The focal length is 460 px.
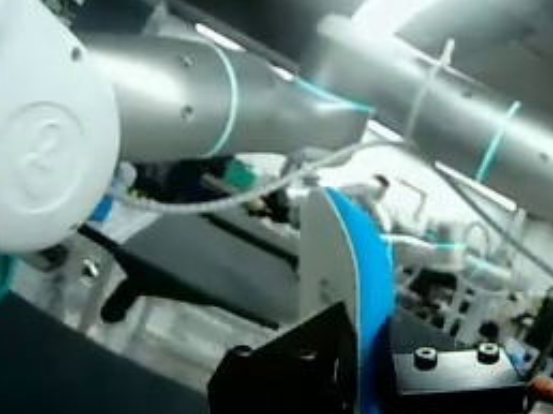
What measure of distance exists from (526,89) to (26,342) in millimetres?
3805

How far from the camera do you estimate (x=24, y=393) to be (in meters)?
0.498

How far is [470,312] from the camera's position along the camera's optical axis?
74.80 inches

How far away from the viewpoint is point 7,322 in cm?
62.1

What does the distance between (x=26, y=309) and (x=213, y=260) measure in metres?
1.241

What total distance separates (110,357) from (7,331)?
0.634ft

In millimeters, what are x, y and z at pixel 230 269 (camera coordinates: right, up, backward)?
(-200, -265, -1918)

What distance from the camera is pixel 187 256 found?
1736 millimetres

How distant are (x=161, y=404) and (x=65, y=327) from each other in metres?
0.220

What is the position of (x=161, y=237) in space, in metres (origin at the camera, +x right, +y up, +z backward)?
(-0.466, -0.127, -1.796)

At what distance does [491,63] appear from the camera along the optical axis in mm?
3211

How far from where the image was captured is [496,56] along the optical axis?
309.8 cm

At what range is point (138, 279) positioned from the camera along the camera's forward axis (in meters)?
1.377

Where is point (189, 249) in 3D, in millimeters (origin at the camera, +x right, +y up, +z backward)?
(-365, -182, -1871)

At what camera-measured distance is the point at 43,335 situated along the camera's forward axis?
25.98 inches

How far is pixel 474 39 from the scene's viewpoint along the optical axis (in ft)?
10.002
